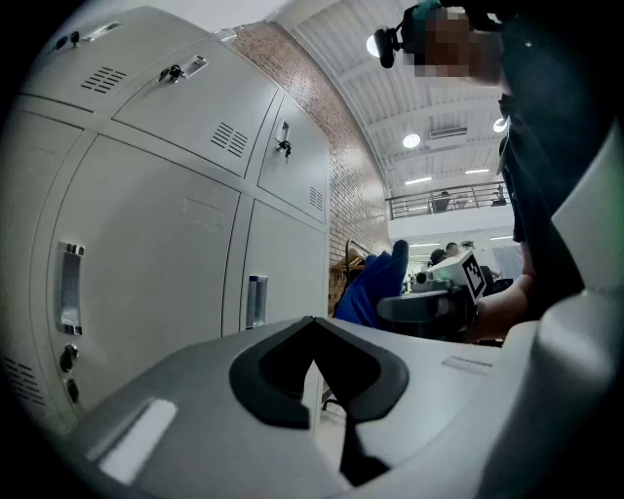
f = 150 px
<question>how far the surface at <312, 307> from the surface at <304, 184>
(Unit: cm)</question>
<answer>35.6 cm.</answer>
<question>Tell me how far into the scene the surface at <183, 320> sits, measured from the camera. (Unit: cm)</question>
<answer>15.4 cm.</answer>
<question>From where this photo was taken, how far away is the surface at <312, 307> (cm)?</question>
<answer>38.5 cm.</answer>
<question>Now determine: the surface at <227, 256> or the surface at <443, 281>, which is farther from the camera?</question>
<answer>The surface at <227, 256>.</answer>
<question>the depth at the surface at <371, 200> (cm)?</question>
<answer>296.8 cm.</answer>
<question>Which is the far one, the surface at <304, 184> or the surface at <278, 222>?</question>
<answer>The surface at <304, 184>.</answer>
